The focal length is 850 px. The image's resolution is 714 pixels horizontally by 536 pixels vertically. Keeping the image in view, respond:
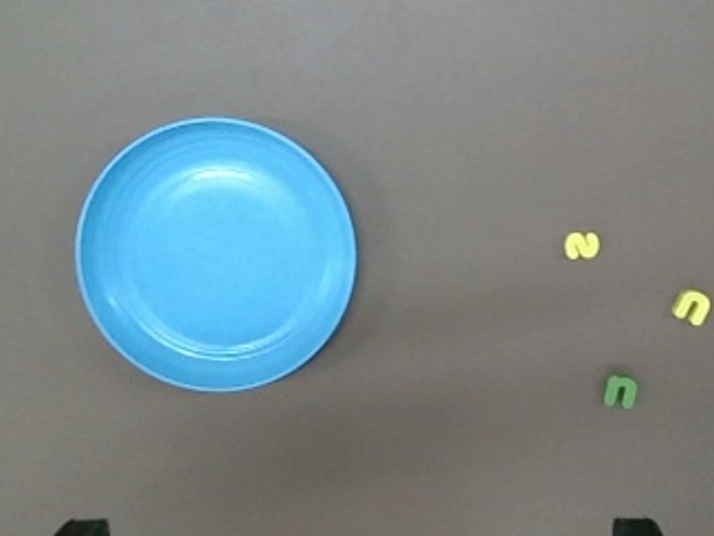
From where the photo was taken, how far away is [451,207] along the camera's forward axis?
2.070ft

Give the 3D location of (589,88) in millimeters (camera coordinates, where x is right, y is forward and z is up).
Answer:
(173, 613, 133)

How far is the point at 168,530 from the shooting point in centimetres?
68.0

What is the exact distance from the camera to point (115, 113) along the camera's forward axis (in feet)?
2.05

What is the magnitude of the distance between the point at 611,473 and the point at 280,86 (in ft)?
1.29

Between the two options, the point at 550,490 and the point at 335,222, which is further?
the point at 550,490

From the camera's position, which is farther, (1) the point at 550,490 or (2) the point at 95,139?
(1) the point at 550,490

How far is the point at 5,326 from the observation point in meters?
0.65

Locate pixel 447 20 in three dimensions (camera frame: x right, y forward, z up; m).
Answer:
(0.066, 0.607, 0.180)

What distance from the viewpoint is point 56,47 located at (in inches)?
24.28

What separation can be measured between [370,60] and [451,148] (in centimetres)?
8.7

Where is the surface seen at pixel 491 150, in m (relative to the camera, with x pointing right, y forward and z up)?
(0.100, 0.623, 0.088)

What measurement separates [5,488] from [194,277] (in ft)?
0.73

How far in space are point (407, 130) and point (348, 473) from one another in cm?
26.7

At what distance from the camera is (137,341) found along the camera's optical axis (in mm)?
639

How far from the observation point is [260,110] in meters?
0.62

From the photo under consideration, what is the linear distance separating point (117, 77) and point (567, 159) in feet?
1.10

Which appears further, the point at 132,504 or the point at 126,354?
the point at 132,504

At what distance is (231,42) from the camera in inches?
24.16

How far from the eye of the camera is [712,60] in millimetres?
607

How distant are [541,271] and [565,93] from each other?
0.13 m
